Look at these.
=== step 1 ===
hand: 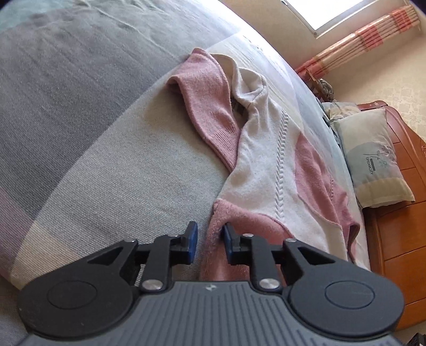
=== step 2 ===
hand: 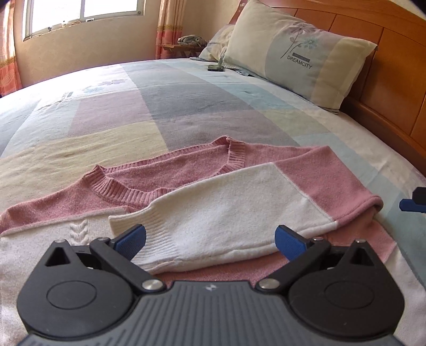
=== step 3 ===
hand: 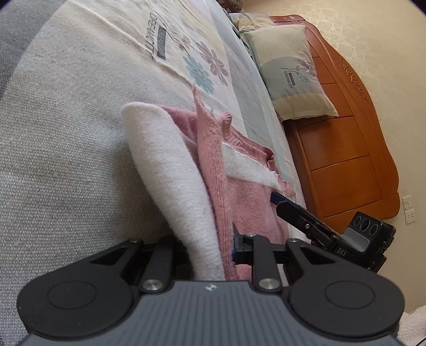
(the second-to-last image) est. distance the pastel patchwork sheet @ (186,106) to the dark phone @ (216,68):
615 millimetres.
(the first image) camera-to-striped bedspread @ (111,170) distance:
145 millimetres.
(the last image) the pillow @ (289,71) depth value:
867 millimetres.
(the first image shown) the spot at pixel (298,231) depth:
275 millimetres.
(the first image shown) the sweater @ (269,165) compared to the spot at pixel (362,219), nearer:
The sweater @ (269,165).
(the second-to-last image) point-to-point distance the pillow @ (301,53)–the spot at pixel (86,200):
774 millimetres.
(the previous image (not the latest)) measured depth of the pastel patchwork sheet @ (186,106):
416 millimetres.
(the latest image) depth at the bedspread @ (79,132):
86 millimetres.
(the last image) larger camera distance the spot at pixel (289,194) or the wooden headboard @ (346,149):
The wooden headboard @ (346,149).
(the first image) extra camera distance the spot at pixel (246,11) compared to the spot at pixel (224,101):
1421 millimetres.
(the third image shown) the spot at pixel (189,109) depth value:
203 millimetres.
